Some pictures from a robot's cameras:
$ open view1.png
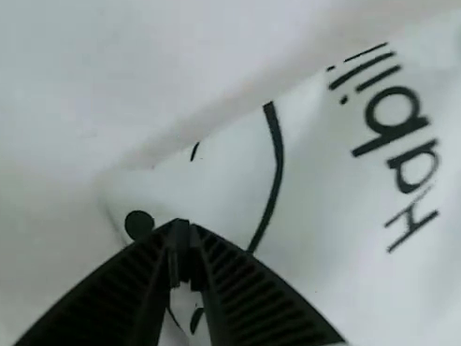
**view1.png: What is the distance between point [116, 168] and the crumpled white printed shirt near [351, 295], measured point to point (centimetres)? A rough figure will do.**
10 cm.

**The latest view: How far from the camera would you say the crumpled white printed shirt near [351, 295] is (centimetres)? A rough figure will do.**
16 cm.

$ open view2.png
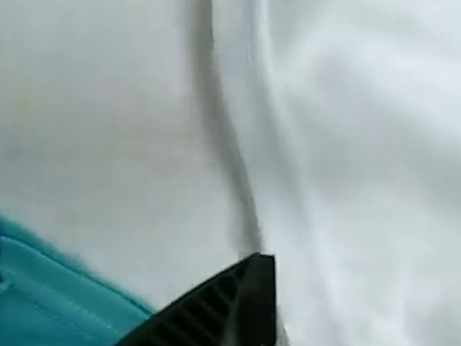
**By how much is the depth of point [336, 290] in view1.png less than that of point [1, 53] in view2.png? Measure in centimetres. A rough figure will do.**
3 cm.

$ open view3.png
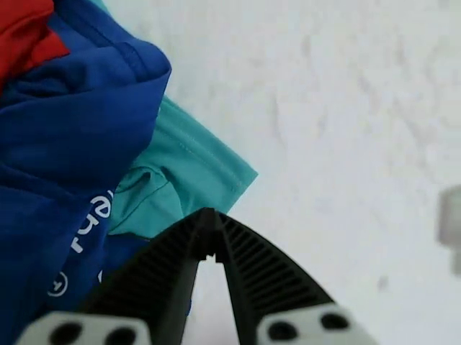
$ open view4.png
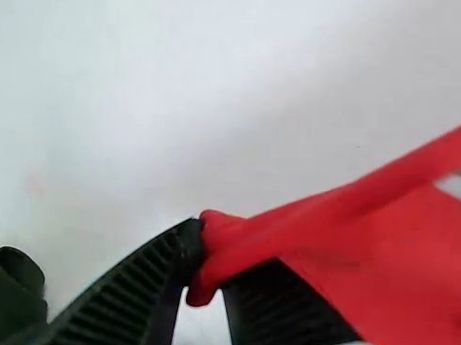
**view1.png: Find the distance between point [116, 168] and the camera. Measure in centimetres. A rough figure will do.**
15 cm.

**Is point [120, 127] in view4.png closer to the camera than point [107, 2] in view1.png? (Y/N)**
N.

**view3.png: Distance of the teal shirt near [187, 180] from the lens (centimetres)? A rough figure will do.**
19 cm.

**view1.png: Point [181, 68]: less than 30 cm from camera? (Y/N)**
Y.

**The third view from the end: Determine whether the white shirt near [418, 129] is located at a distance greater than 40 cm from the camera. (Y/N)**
N.

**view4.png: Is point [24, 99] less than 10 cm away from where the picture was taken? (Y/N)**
N.

